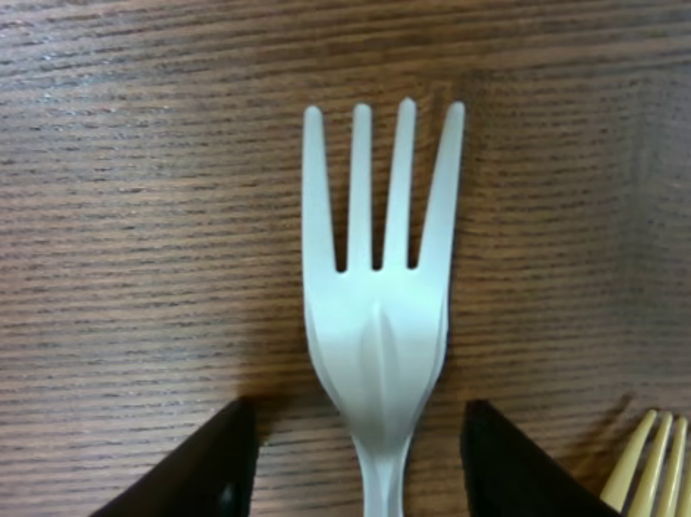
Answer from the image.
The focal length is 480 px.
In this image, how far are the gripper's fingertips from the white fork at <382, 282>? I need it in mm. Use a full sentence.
The Euclidean distance from the gripper fingertips to the white fork at <382, 282> is 30 millimeters.
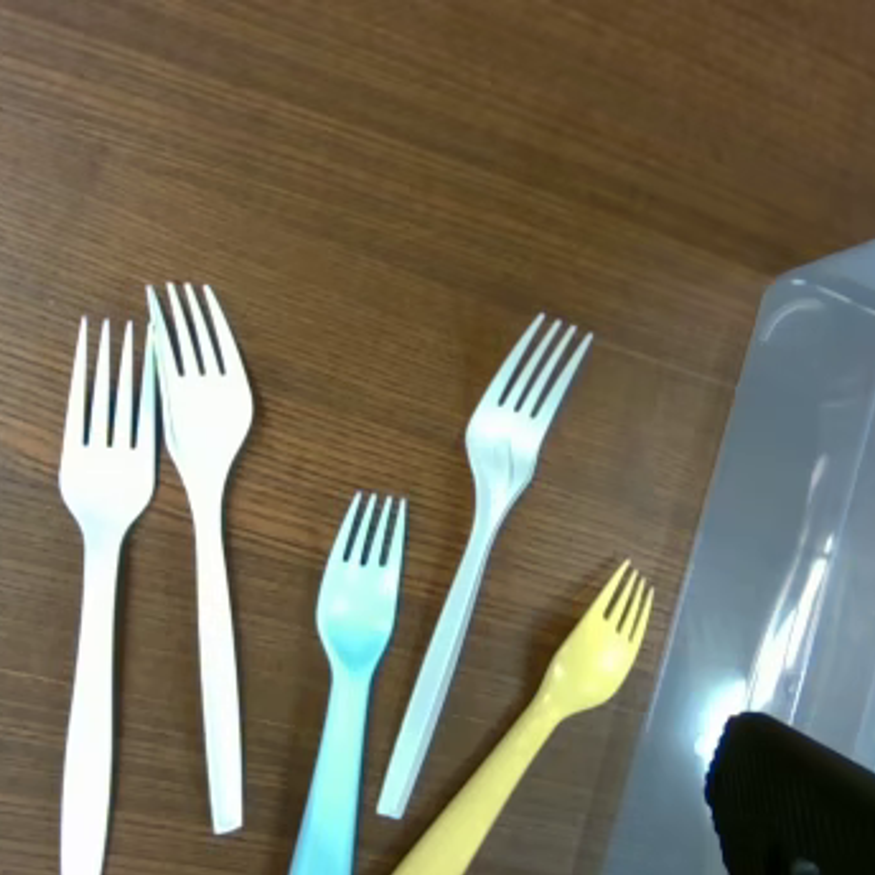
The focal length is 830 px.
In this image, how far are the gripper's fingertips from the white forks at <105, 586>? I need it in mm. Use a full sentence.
The Euclidean distance from the gripper fingertips to the white forks at <105, 586> is 160 millimeters.
